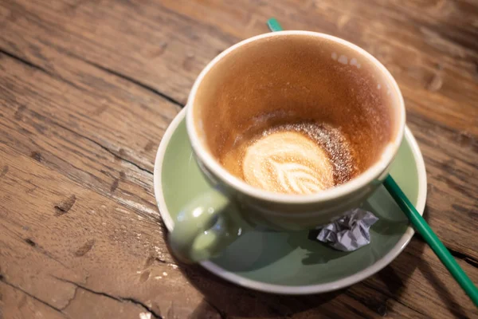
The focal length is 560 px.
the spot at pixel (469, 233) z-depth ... 30.1 cm
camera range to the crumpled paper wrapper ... 27.3 cm
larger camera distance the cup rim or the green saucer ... The green saucer
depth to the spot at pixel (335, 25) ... 39.5 cm
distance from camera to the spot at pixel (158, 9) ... 40.4 cm
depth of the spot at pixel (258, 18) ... 39.8 cm
